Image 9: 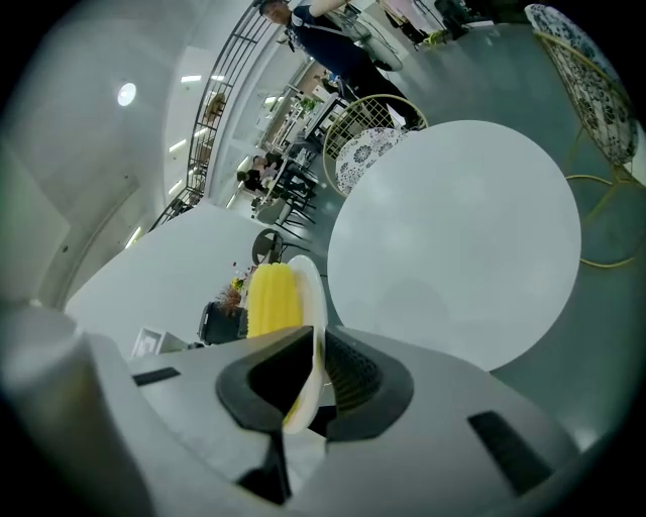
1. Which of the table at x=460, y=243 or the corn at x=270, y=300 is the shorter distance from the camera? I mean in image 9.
corn
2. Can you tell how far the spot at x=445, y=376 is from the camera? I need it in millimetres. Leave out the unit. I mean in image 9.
42
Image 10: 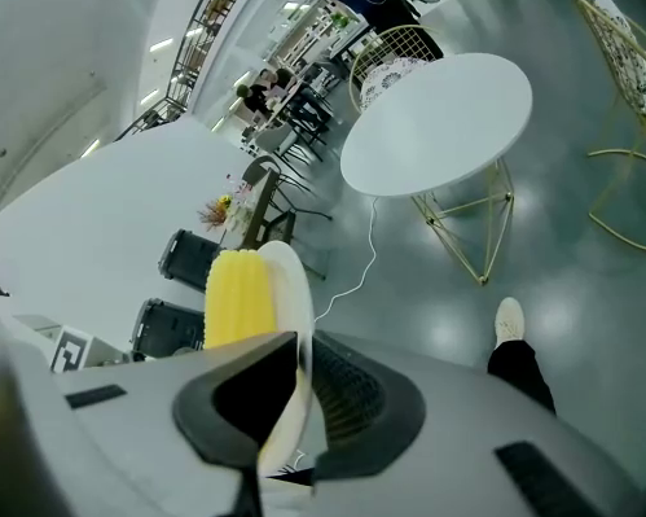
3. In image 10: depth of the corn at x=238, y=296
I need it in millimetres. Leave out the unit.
125
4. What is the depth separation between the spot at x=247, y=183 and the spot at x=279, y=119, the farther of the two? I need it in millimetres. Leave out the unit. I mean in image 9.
451
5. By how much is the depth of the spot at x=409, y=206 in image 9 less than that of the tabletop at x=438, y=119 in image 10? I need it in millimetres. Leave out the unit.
58
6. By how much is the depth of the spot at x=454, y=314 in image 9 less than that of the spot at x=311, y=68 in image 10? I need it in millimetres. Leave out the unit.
2998
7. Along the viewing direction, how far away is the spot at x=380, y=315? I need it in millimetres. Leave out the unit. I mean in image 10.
972
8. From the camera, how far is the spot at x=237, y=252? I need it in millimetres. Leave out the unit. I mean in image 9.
2961
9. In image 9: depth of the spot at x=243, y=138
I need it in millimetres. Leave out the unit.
3466
